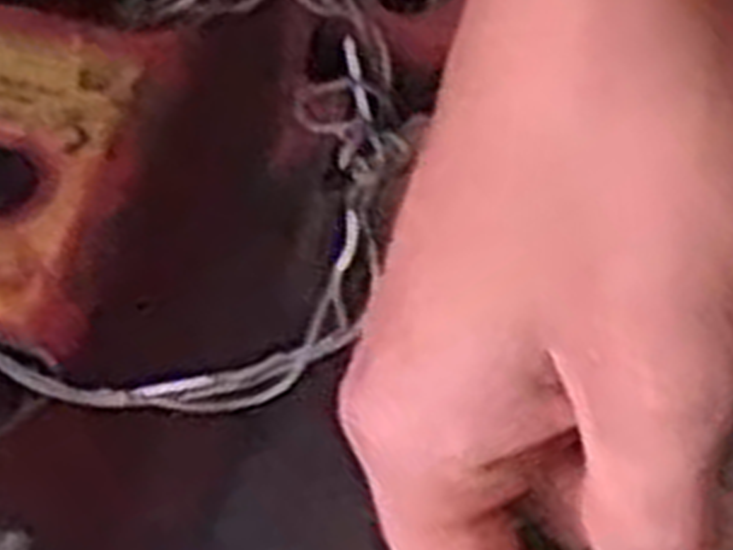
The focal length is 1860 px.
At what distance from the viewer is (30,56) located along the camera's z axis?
465 mm

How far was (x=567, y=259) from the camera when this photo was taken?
0.977 ft

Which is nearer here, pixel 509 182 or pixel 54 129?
pixel 509 182

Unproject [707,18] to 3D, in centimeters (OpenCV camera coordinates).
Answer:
(5.6, -4.2, 30.2)

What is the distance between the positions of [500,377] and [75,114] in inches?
7.08

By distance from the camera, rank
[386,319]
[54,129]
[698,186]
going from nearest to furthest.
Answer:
[698,186] → [386,319] → [54,129]

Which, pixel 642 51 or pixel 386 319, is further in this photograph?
pixel 386 319

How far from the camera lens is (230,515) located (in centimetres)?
51.4

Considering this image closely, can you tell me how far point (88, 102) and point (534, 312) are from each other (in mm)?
186

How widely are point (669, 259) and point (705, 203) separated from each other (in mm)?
11

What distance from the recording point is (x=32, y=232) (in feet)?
1.447

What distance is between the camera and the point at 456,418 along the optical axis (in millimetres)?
317

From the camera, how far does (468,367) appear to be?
0.314 m

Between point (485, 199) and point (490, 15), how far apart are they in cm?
3.2

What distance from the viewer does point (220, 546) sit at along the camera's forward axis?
51.4cm

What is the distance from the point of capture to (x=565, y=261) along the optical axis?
11.75 inches

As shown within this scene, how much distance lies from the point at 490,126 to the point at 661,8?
3.5 centimetres

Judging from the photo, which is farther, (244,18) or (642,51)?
(244,18)

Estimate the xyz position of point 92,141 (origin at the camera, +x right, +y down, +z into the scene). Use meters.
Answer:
(-0.066, -0.032, 0.452)

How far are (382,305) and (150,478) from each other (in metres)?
0.192

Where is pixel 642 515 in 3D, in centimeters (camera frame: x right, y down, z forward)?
(4.6, 4.0, 31.1)

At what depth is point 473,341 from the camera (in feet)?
1.026

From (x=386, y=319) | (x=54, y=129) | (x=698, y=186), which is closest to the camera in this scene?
(x=698, y=186)
